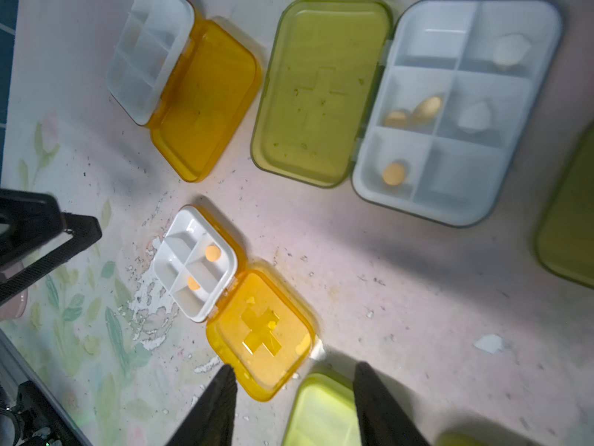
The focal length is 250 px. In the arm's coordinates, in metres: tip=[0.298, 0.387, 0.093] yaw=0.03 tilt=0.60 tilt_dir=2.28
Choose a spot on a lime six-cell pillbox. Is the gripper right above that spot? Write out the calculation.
Lime six-cell pillbox: pixel (322, 92)
Spot straight below the gripper: (335, 310)
Offset right in the image: about -0.008 m
Offset up in the image: about 0.132 m
Image right, in the arm's axes = (cos(yaw), sin(yaw)) = (cos(0.03), sin(0.03)) = (1.000, 0.030)
Image up, in the arm's axes = (-sin(yaw), cos(yaw)) = (-0.030, 1.000)
Move = offset right * image right + offset up * image up = -0.008 * (1.000, 0.030) + 0.132 * (-0.030, 1.000) = (-0.012, 0.132) m
Goal = tip + move = (0.298, 0.387) + (-0.012, 0.132) = (0.286, 0.519) m
Length of the move = sqrt((-0.012)^2 + 0.132^2) = 0.133 m
Lined up (within 0.02 m)? 0.133 >= 0.02, so no
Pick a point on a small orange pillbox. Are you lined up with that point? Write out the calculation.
Small orange pillbox: pixel (238, 293)
Spot straight below the gripper: (335, 310)
Offset right in the image: about -0.072 m
Offset up in the image: about 0.005 m
Image right, in the arm's axes = (cos(yaw), sin(yaw)) = (cos(0.03), sin(0.03)) = (1.000, 0.030)
Image up, in the arm's axes = (-sin(yaw), cos(yaw)) = (-0.030, 1.000)
Move = offset right * image right + offset up * image up = -0.072 * (1.000, 0.030) + 0.005 * (-0.030, 1.000) = (-0.072, 0.003) m
Goal = tip + move = (0.298, 0.387) + (-0.072, 0.003) = (0.226, 0.390) m
Length of the move = sqrt((-0.072)^2 + 0.003^2) = 0.072 m
Lined up (within 0.02 m)? 0.072 >= 0.02, so no
